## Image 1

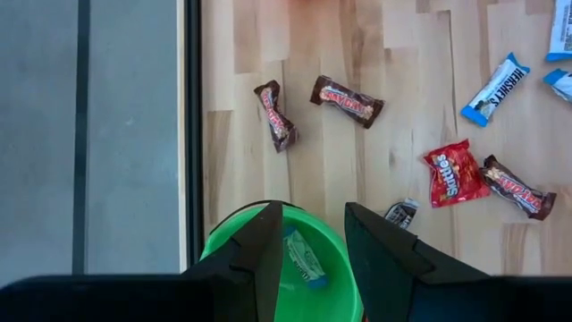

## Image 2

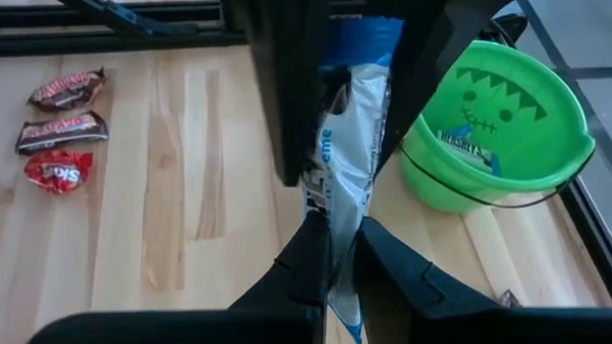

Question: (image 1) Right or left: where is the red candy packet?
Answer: right

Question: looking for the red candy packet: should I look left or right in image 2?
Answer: left

